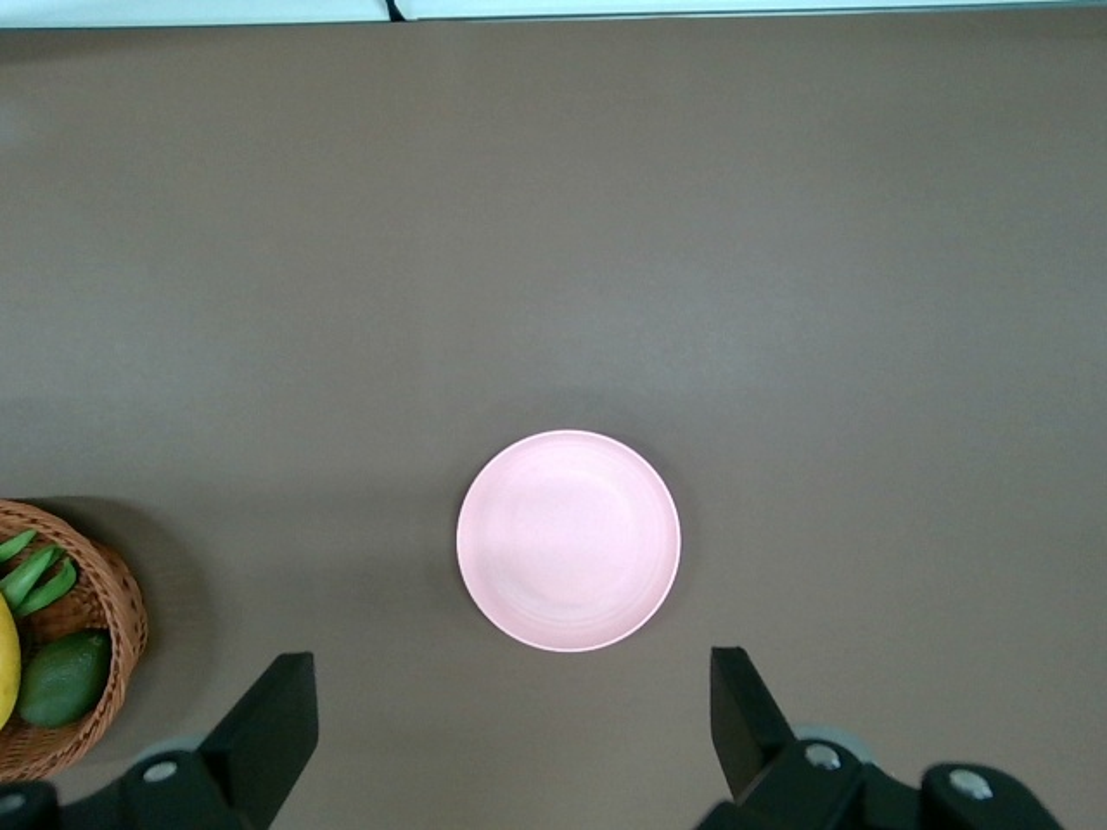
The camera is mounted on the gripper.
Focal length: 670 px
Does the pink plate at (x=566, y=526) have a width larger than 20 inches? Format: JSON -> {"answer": false}
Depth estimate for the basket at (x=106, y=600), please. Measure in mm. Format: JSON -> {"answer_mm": 552}
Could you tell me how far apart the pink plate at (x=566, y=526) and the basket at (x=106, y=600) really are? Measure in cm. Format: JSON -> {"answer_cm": 39.1}
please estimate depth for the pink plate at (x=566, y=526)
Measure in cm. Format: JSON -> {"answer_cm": 60.6}
